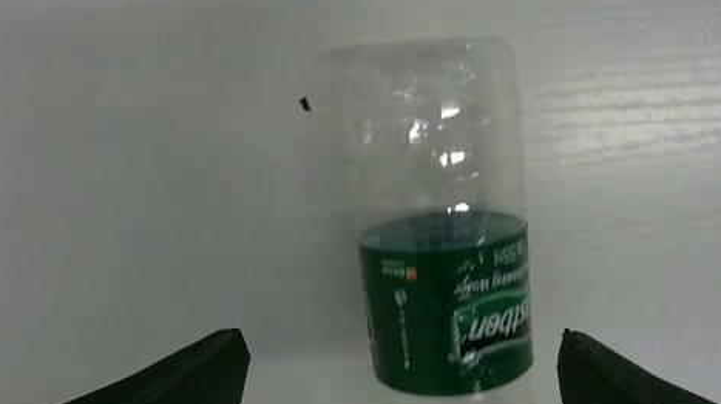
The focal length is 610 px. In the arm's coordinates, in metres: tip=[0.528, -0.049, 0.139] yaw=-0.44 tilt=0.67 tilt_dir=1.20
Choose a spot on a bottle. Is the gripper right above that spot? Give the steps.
Bottle: at (436, 147)
Spot straight below the gripper: (411, 288)
Gap right in the image: about 0.007 m
Gap up in the image: about 0.046 m
Image right, in the arm's axes = (cos(yaw), sin(yaw)) = (cos(-0.44), sin(-0.44)) = (0.905, -0.426)
Image up, in the arm's axes = (-sin(yaw), cos(yaw)) = (0.426, 0.905)
Move = gap right * image right + gap up * image up = 0.007 * (0.905, -0.426) + 0.046 * (0.426, 0.905) = (0.026, 0.039) m
New position = tip + move = (0.528, -0.049) + (0.026, 0.039) = (0.554, -0.010) m
Distance to move = sqrt(0.026^2 + 0.039^2) = 0.047 m
Lined up (within 0.02 m)? 0.047 >= 0.02, so no
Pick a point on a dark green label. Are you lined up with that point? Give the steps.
Dark green label: at (445, 278)
Spot straight below the gripper: (411, 288)
Gap right in the image: about 0.011 m
Gap up in the image: about 0.004 m
Image right, in the arm's axes = (cos(yaw), sin(yaw)) = (cos(-0.44), sin(-0.44)) = (0.905, -0.426)
Image up, in the arm's axes = (-sin(yaw), cos(yaw)) = (0.426, 0.905)
Move = gap right * image right + gap up * image up = 0.011 * (0.905, -0.426) + 0.004 * (0.426, 0.905) = (0.012, -0.001) m
New position = tip + move = (0.528, -0.049) + (0.012, -0.001) = (0.540, -0.050) m
Distance to move = sqrt(0.012^2 + (-0.001)^2) = 0.012 m
Lined up (within 0.02 m)? 0.012 < 0.02, so yes
